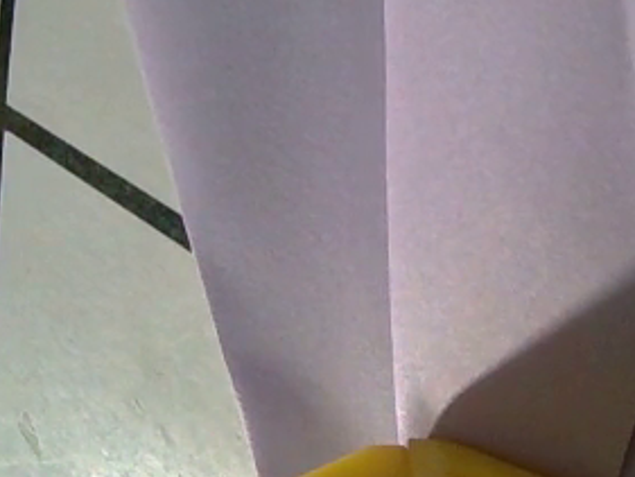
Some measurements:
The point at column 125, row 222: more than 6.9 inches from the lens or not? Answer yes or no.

no

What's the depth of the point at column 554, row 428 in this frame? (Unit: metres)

around 0.082 metres

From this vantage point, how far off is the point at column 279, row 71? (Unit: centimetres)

around 9.6 centimetres

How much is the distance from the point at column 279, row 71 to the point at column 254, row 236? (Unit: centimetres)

around 2.0 centimetres

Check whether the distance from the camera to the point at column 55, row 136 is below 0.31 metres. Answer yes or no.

yes

